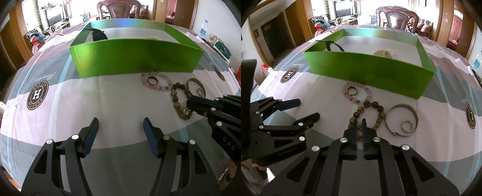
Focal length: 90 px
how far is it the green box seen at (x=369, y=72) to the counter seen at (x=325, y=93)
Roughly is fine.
10 centimetres.
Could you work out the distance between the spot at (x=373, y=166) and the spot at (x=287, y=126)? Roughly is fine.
13 centimetres.
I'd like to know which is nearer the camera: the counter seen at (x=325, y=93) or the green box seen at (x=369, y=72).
The green box.
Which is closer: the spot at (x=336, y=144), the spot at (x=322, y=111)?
The spot at (x=336, y=144).
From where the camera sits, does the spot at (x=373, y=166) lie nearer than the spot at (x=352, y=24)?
Yep.
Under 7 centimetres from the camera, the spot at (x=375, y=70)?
Nope.
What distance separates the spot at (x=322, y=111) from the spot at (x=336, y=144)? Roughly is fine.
11 centimetres.
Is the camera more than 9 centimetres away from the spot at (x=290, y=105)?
Yep.
